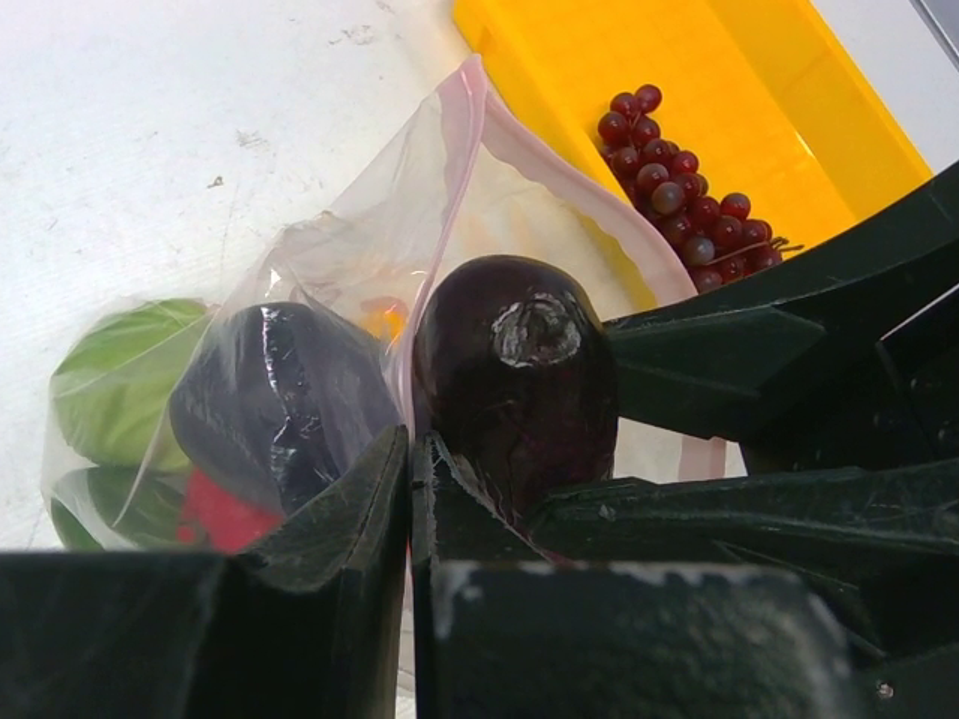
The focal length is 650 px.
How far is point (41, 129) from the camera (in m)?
0.410
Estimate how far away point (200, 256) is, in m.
0.410
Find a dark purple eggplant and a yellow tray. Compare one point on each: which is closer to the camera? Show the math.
Dark purple eggplant: at (511, 351), depth ≈ 12.8 cm
Yellow tray: at (772, 105), depth ≈ 52.9 cm
Compare the depths: 12.8 < 52.9
Closer to the camera: dark purple eggplant
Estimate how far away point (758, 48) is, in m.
0.525
